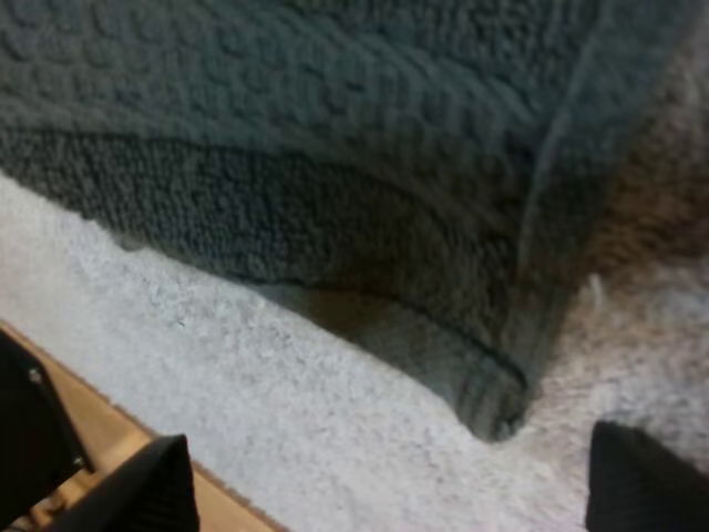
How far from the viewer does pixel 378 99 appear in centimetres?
10.8

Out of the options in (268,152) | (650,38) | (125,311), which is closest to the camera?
(650,38)

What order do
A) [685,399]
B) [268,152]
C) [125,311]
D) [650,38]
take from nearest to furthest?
[650,38]
[685,399]
[268,152]
[125,311]

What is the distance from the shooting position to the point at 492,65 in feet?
0.302

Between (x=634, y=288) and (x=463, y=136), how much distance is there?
32 millimetres

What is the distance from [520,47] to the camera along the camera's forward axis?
88mm

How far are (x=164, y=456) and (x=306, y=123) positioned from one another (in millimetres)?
61

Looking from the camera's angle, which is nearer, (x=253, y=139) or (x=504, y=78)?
(x=504, y=78)

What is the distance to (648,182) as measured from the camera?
0.085 metres

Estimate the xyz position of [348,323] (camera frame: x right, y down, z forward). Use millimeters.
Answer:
(-3, 10, 144)

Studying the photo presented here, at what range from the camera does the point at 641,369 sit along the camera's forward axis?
101 millimetres

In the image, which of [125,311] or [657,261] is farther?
[125,311]

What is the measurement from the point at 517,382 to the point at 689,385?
0.099 feet

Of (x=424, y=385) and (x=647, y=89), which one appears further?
(x=424, y=385)

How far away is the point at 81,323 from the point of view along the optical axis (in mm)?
270

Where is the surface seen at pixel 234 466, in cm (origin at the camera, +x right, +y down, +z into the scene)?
(-4.5, 6.6, 23.7)

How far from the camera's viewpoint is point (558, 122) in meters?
0.089

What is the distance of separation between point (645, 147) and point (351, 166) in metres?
0.052

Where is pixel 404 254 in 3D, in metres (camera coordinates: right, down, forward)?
(0.008, -0.004, 0.123)

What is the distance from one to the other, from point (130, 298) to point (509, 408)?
0.464ft

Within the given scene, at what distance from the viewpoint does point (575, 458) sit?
0.398ft

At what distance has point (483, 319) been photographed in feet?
0.389

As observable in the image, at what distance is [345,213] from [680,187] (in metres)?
0.061
